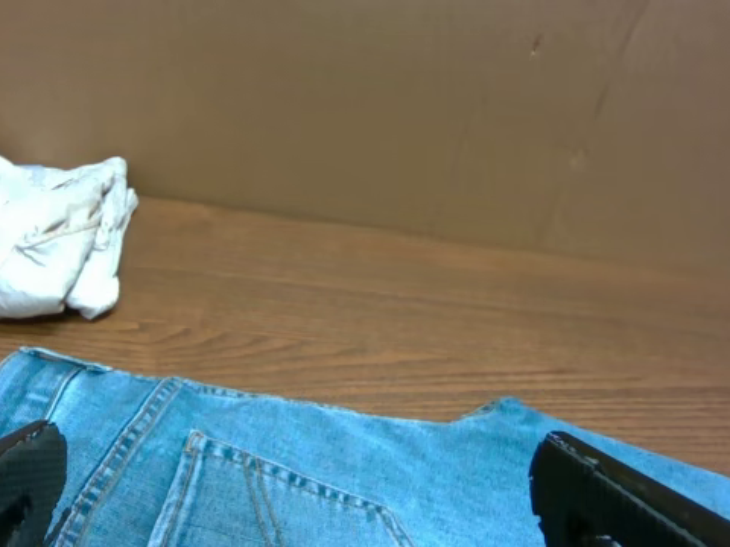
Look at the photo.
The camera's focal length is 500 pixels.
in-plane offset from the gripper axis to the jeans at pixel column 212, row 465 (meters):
0.051 left / 0.142 down
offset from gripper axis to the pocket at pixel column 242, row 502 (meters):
0.032 left / 0.145 down
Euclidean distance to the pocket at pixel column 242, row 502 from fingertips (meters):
0.182
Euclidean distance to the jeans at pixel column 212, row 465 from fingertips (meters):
0.197
